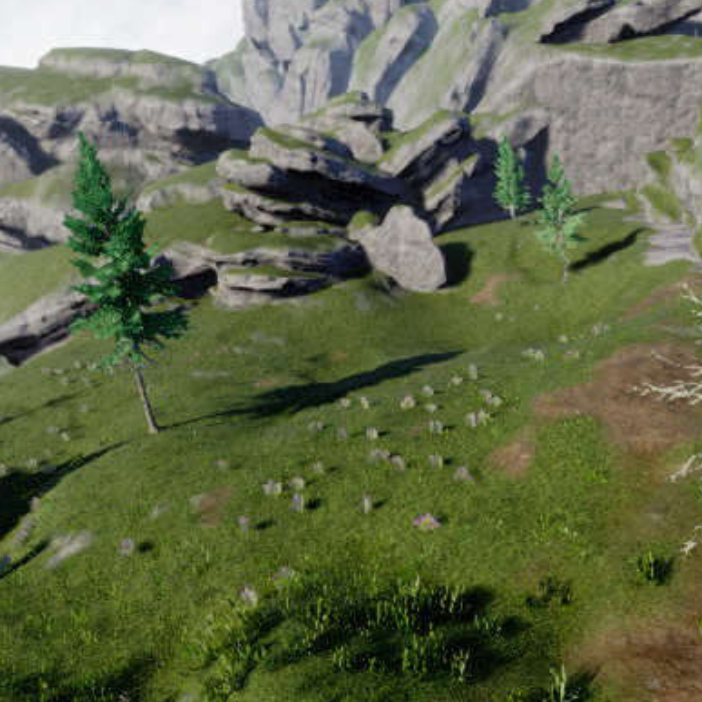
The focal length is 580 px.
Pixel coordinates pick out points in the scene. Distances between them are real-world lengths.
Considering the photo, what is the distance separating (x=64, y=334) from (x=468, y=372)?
43.2 m

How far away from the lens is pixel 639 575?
14325 millimetres

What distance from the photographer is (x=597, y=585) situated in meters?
14.9

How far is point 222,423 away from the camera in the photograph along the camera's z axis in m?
31.6

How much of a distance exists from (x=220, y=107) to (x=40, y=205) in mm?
25441

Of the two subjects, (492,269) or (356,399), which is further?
(492,269)

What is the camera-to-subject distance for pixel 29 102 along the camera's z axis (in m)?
70.3

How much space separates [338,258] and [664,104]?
40.1 m

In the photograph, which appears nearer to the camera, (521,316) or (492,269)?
(521,316)

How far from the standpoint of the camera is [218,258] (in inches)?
2077

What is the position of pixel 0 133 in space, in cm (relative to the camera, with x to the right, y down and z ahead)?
(-4254, -2663, 6734)

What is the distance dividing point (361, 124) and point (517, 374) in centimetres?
4486

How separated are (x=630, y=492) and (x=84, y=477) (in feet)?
74.0

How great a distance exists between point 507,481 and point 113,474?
683 inches

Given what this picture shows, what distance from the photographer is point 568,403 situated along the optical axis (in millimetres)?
22828

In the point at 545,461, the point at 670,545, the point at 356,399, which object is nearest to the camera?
the point at 670,545

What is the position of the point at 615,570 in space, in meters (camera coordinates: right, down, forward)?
(6.39, 5.18, 14.85)

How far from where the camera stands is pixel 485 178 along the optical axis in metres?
71.8

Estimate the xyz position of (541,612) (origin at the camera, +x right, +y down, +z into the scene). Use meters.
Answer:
(4.71, 6.33, 15.34)

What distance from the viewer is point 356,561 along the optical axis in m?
18.6

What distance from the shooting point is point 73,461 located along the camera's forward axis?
31811 mm

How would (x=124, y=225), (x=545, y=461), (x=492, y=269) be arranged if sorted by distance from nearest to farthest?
(x=545, y=461) → (x=124, y=225) → (x=492, y=269)
